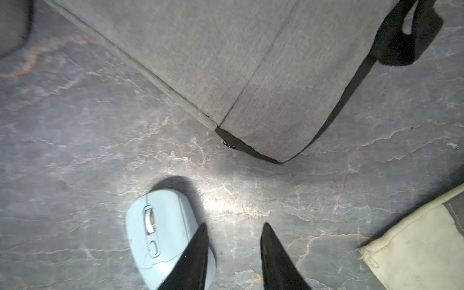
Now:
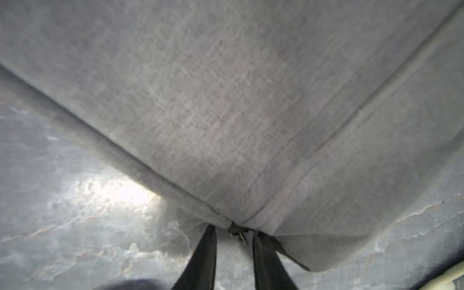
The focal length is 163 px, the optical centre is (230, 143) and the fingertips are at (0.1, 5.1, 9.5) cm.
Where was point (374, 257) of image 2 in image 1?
[350, 177]
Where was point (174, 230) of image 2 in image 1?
[194, 144]
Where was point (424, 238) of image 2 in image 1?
[400, 163]
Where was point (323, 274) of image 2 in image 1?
[304, 188]
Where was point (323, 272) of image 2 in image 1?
[304, 186]
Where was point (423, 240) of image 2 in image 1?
[400, 164]
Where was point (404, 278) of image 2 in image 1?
[389, 202]
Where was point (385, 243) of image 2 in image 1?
[357, 164]
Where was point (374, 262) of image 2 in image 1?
[352, 182]
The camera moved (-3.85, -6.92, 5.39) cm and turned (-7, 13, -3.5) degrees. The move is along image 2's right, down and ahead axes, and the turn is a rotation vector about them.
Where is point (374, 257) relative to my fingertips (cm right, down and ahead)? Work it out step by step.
In image 1: (350, 177)
Lens distortion: small
With the camera's turn undone = (350, 177) rotated by (7, -13, 3.5) degrees = (298, 159)
Disparity in y = 159 - 257 = -98 px
Pixels from centre = 159 - 143 = 16 px
Depth = (focal length · move down - pixels from centre · move ahead) / disparity = (163 · (-6.92) - 16 · 5.39) / (-98) = (-1127.96 - 86.24) / (-98) = -1214.2 / (-98) = 12.4 cm
Right of the camera ≈ 11.0 cm
Down from the camera ≈ 8.2 cm
Offset = (right, down, depth) - fingertips = (11.0, 8.2, 12.4) - (0.1, 5.1, 9.5) = (10.9, 3.1, 2.9) cm
If I closed now, would that point be between the fingertips? no
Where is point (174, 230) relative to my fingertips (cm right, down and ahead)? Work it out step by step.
In image 1: (194, 144)
Lens distortion: small
With the camera's turn undone = (194, 144) rotated by (7, -13, 3.5) degrees = (153, 120)
Disparity in y = 120 - 230 = -110 px
Pixels from centre = 120 - 143 = -23 px
Depth = (focal length · move down - pixels from centre · move ahead) / disparity = (163 · (-6.92) - (-23) · 5.39) / (-110) = (-1127.96 - (-123.97)) / (-110) = -1003.99 / (-110) = 9.1 cm
Right of the camera ≈ -3.2 cm
Down from the camera ≈ 4.6 cm
Offset = (right, down, depth) - fingertips = (-3.2, 4.6, 9.1) - (0.1, 5.1, 9.5) = (-3.3, -0.5, -0.4) cm
If I closed now, would that point be between the fingertips? maybe
